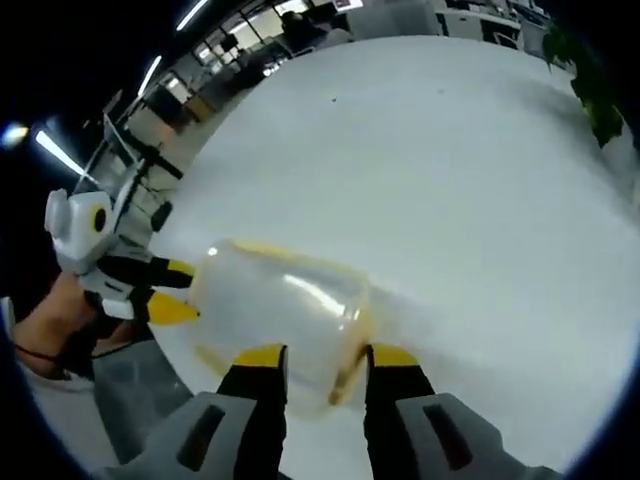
[INFO] pixel (485, 290) distance from lens: 14.5 centimetres.
[INFO] true distance pixel (485, 290) to pixel (177, 383): 47.7 centimetres.
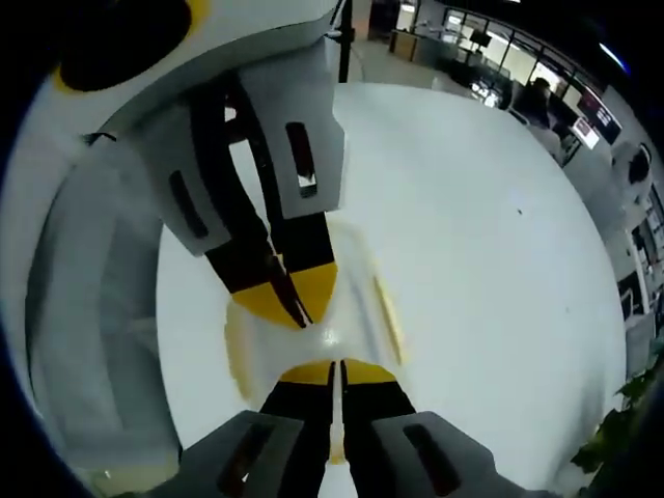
[INFO] pixel (165, 259) distance from lens: 22.5 centimetres.
[INFO] true distance pixel (463, 396) to pixel (384, 142): 39.2 centimetres.
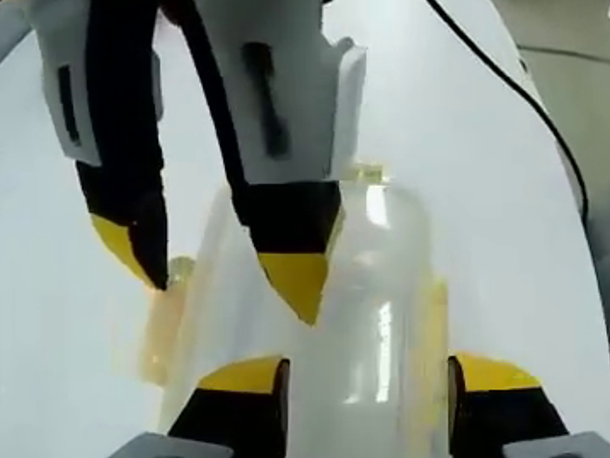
[INFO] pixel (583, 290) distance from lens: 18.5 centimetres.
[INFO] true distance pixel (328, 383) to pixel (203, 186): 18.0 centimetres.
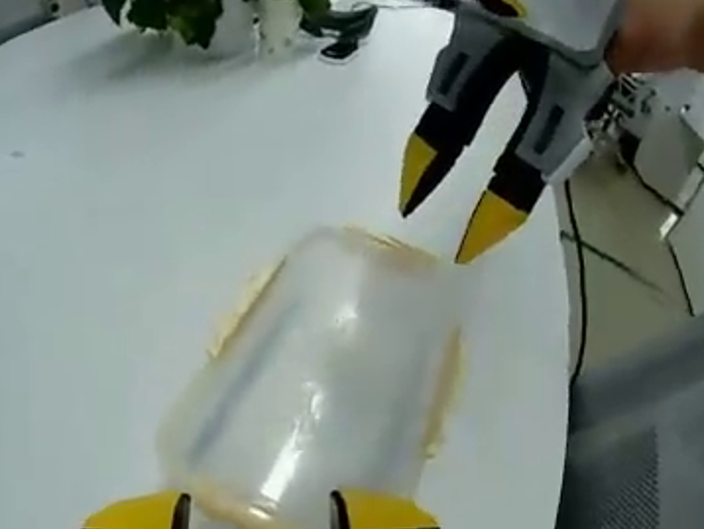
[INFO] pixel (103, 433) distance from lens: 19.7 centimetres.
[INFO] true distance pixel (476, 376) to pixel (103, 433): 25.0 centimetres.
